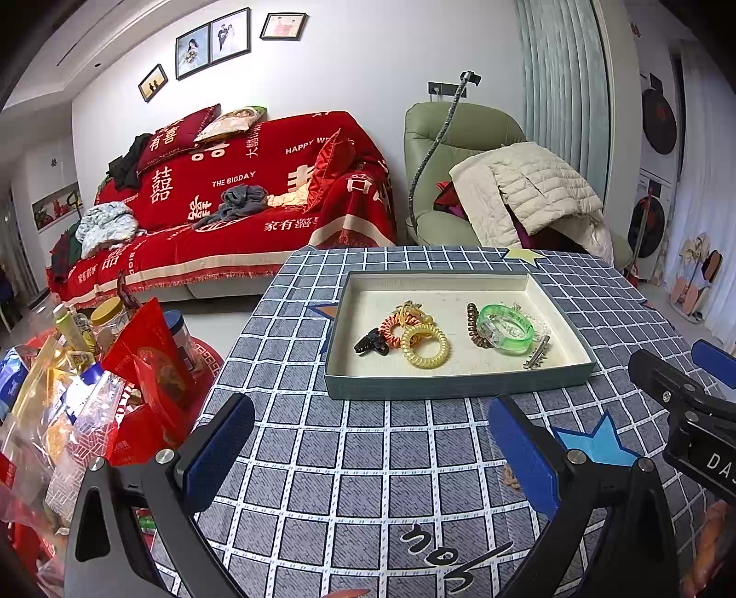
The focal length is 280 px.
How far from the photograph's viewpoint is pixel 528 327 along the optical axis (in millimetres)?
319

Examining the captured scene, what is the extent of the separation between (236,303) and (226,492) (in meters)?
1.42

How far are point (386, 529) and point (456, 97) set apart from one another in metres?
1.08

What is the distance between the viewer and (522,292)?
0.42 m

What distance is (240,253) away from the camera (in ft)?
3.60

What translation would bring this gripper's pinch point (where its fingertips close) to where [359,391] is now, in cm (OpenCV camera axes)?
(-1.1, 3.7, 12.9)

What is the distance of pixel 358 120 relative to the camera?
59.65 inches

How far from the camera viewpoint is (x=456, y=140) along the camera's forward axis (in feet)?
3.88

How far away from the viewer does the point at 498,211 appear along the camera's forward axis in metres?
0.75

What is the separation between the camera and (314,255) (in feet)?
1.84

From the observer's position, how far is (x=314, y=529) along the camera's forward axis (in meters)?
0.16

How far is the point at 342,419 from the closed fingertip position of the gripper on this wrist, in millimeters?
139

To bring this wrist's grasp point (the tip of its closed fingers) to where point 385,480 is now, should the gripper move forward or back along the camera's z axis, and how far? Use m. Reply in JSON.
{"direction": "forward", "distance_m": 0.069}

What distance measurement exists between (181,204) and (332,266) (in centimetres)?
166.1

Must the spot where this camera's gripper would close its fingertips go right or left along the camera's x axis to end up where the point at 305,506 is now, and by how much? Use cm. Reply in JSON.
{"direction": "left", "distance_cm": 5.1}

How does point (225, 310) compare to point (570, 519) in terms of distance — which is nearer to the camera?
point (570, 519)

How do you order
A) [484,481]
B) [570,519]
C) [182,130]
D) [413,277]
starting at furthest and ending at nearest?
1. [182,130]
2. [413,277]
3. [484,481]
4. [570,519]

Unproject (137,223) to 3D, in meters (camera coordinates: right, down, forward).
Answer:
(-1.706, -0.669, 1.469)

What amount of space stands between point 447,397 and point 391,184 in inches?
65.77

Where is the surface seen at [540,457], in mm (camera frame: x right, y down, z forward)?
(50, 42, 65)

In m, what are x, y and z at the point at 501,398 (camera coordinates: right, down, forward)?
(0.052, 0.033, 0.101)

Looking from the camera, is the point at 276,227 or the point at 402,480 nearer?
the point at 402,480

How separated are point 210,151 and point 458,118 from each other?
1.50 metres

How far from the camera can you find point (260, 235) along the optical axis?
108.8cm

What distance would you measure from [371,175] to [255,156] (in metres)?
0.80

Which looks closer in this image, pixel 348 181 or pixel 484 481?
pixel 484 481

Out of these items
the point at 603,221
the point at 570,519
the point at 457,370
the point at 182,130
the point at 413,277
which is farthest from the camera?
the point at 182,130
